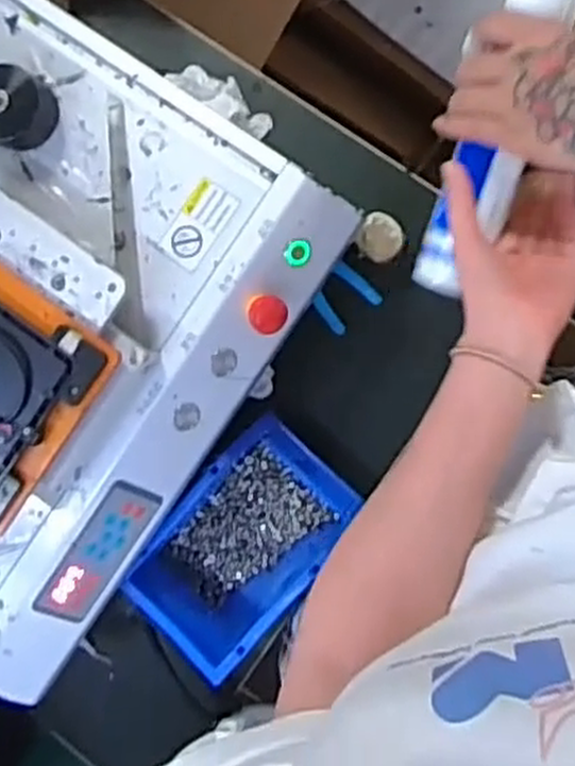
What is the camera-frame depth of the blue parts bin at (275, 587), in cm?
71.5
